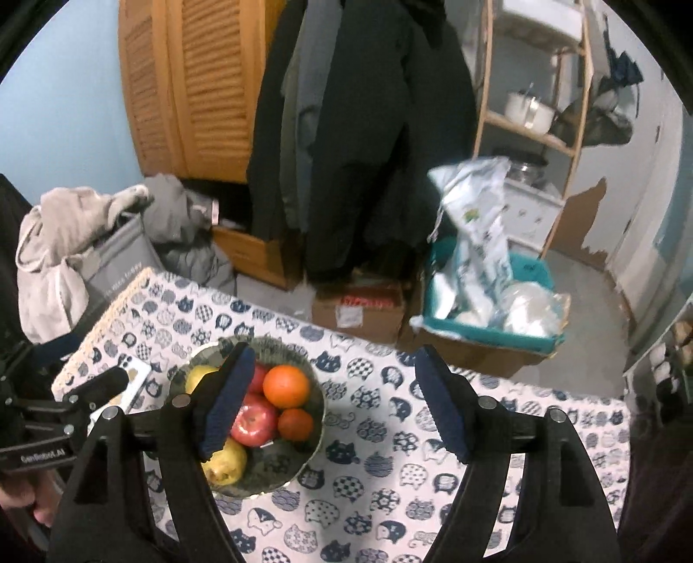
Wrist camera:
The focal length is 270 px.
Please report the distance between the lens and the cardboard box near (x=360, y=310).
75.2 centimetres

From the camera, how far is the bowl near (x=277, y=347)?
41.7 centimetres

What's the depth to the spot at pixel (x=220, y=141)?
65.7 centimetres

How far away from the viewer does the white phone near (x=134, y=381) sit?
35.1 centimetres

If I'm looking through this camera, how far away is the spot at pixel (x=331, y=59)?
38.0 centimetres

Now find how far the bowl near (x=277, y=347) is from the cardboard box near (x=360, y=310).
37.4 centimetres

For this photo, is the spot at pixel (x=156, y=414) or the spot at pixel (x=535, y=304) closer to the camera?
the spot at pixel (x=156, y=414)

